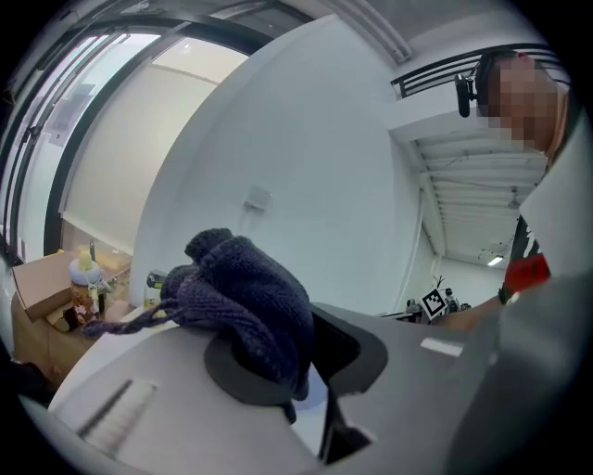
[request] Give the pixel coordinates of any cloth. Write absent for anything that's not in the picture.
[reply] 248,301
